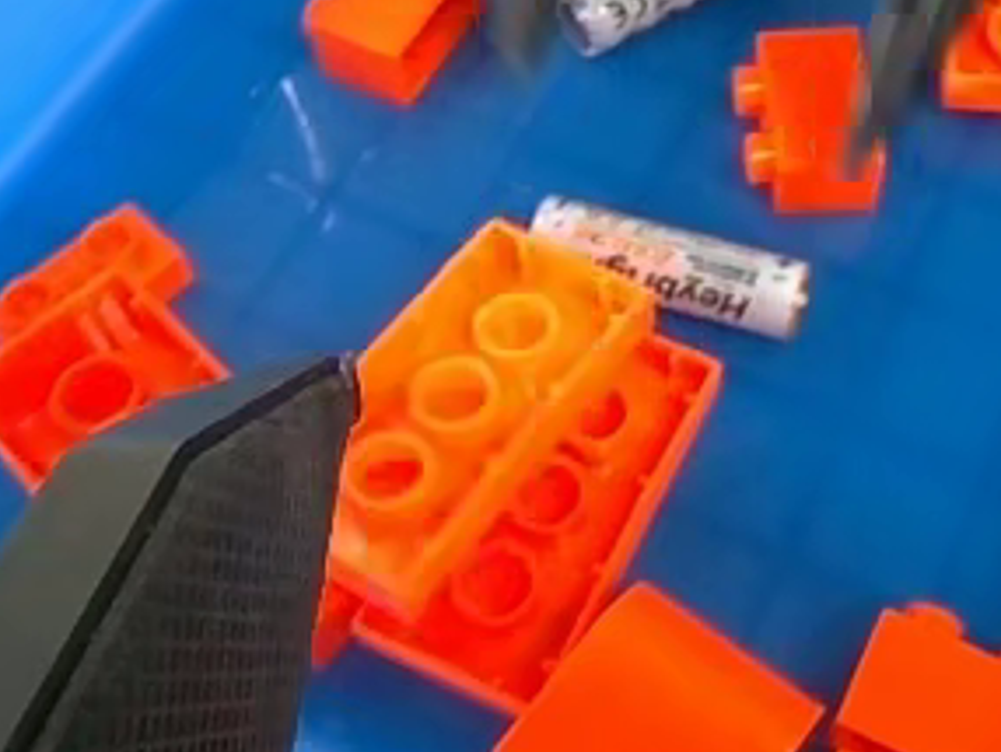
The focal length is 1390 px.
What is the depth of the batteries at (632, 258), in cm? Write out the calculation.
Physical size ≈ 4.7 cm
Edges: (534, 232), (808, 306)
Size in pixels = √((808 − 534)² + (306 − 232)²) = 284 px
Distance from the camera = focal length × physical size / size in pixels = 1390 × 4.7 / 284 = 23.0 cm
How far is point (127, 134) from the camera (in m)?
0.243
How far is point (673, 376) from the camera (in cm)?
21.4
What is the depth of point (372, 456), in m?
0.190
